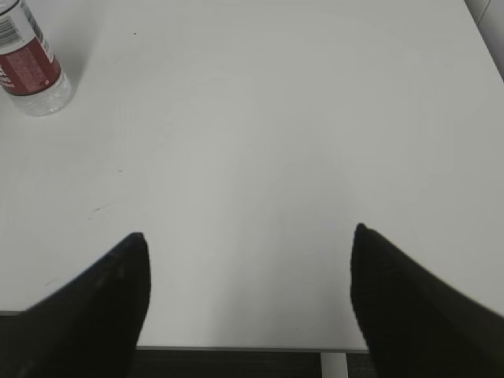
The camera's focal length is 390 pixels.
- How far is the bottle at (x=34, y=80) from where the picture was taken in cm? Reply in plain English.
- The range from the camera to the bottle at (x=34, y=80) is 39.4 cm.
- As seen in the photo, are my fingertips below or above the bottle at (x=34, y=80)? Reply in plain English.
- In the photo, the fingertips are below the bottle at (x=34, y=80).
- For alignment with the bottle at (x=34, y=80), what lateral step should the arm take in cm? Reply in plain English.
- The side offset from the fingertips to the bottle at (x=34, y=80) works out to 21.2 cm left.
